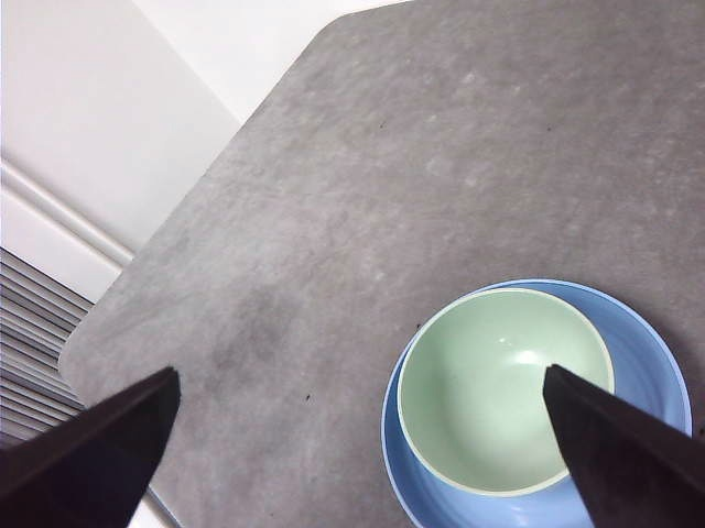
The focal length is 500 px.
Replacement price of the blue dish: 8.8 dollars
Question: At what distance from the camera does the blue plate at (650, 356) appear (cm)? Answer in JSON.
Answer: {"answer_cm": 31.6}

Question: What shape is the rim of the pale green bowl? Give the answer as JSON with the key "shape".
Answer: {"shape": "round"}

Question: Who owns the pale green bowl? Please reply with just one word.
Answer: Unknown

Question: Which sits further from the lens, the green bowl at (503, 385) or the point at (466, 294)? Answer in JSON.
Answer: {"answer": "point at (466, 294)"}

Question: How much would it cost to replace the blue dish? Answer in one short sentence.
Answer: Replacing the blue dish would cost 8.8 dollars.

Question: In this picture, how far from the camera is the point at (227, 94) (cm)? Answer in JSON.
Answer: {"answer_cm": 133.6}

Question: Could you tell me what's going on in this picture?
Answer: A pale green bowl sits inside a wider blue dish on a mottled grey surface. Two dark gripper fingers reach in from the lower edges of the view. Past the edge of the surface there are white areas and some grey ridged material at the left.

